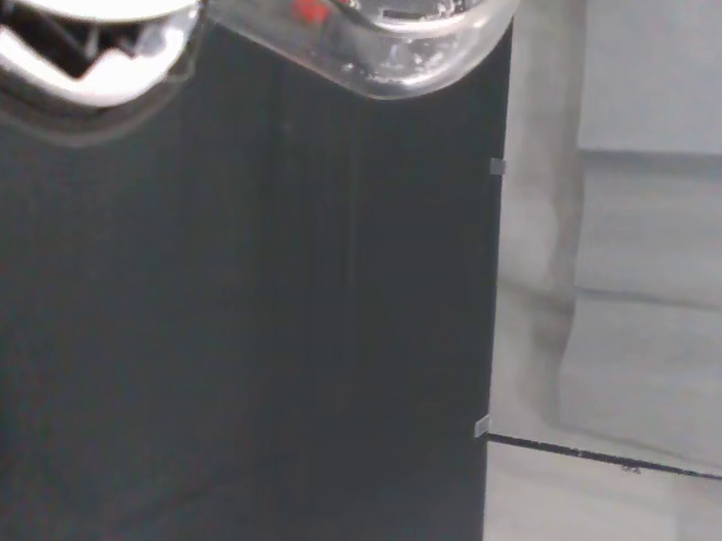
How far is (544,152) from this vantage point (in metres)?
1.19

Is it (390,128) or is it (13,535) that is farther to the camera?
(390,128)

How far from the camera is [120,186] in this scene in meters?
0.39

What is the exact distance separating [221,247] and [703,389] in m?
0.93

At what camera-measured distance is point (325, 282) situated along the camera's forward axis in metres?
0.56

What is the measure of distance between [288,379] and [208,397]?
80 millimetres

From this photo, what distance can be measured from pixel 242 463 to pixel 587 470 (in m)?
1.34

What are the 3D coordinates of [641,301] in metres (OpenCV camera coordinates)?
(0.424, 0.047, 1.163)

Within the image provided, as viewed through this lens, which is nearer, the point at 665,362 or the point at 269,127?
the point at 269,127

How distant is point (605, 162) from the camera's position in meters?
1.14

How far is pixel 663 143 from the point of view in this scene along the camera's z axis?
3.577 feet

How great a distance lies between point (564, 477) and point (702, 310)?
697 millimetres

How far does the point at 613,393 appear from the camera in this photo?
122.0 cm

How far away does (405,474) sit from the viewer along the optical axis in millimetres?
698

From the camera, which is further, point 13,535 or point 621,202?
point 621,202

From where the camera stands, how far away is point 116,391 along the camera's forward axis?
40.2 centimetres

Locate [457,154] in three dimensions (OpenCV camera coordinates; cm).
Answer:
(9.1, -11.0, 73.0)

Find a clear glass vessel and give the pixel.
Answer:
[403, 25]
